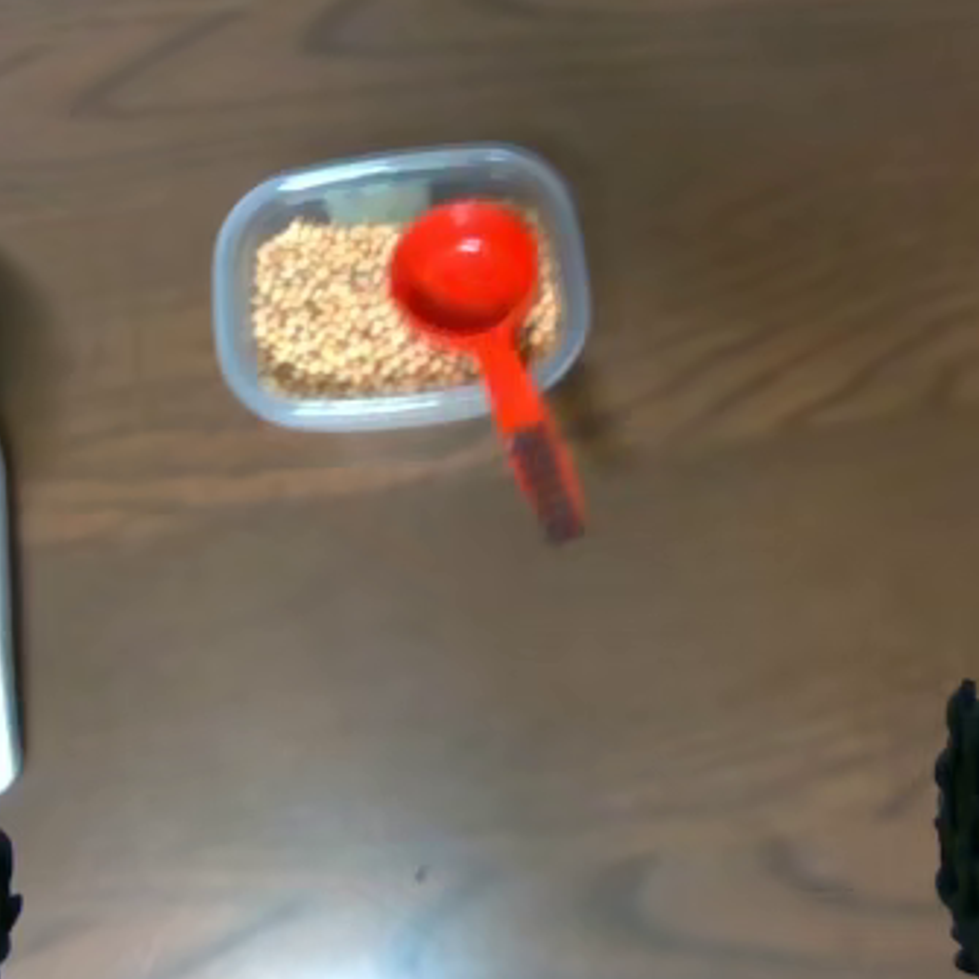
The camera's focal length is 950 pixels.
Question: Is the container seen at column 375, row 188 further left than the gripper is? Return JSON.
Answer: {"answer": true}

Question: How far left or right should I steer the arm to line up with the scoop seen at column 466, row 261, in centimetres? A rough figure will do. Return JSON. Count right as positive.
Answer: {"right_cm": 1}

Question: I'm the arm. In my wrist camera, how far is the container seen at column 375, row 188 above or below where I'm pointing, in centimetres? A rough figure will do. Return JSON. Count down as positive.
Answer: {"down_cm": -1}

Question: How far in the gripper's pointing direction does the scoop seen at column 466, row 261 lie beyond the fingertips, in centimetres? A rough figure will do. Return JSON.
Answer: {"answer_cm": 35}

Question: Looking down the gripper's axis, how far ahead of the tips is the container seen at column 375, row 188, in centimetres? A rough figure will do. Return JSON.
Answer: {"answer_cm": 37}

